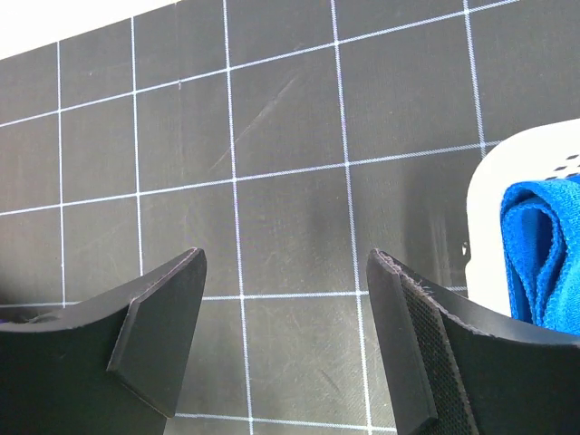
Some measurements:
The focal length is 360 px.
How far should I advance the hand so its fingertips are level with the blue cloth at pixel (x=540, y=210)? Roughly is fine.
0.04 m.

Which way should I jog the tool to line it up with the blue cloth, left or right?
Right.

